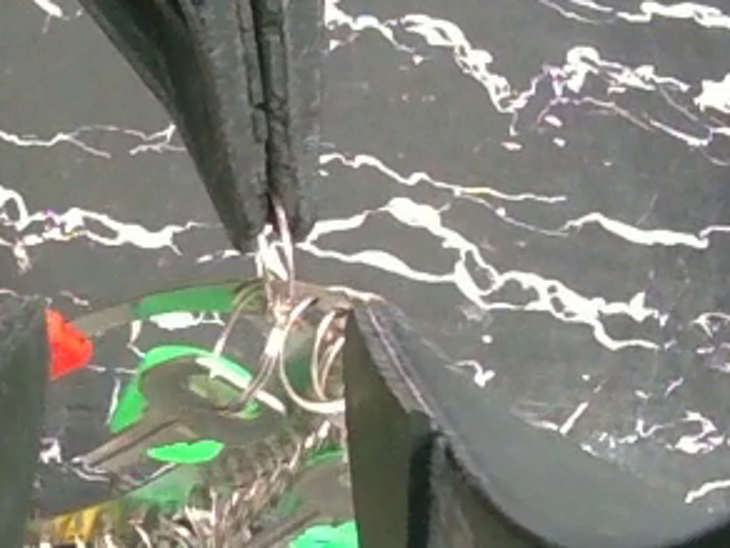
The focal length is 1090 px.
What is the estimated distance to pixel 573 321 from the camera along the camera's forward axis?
427 mm

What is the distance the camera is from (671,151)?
49.6 centimetres

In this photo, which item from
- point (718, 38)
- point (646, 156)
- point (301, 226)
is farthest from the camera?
point (718, 38)

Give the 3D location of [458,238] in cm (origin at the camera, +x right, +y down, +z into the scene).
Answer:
(3.5, -1.4, 43.2)

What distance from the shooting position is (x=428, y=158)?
45.0 cm

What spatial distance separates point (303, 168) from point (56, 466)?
0.652ft

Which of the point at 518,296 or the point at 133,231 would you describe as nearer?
the point at 133,231

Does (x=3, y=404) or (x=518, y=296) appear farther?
(x=518, y=296)

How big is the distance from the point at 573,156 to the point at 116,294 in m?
0.211

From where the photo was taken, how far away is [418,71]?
1.555ft

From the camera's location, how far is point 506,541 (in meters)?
0.067

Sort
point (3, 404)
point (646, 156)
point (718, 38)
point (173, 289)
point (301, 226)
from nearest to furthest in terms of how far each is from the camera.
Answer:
point (3, 404) < point (301, 226) < point (173, 289) < point (646, 156) < point (718, 38)

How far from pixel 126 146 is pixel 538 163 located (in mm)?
174

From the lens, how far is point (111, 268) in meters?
0.376

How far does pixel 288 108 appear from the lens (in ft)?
0.543

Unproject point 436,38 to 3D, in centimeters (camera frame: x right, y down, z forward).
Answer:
(3.1, -10.6, 48.9)

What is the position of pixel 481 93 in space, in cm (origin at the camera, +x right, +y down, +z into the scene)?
(5.0, -7.9, 48.0)

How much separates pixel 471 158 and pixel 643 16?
14.8cm

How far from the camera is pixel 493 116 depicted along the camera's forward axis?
47.4 centimetres

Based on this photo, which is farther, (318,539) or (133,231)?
(133,231)

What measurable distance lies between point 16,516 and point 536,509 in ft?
0.242

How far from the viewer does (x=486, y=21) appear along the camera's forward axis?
50.6cm

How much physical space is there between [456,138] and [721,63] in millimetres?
162
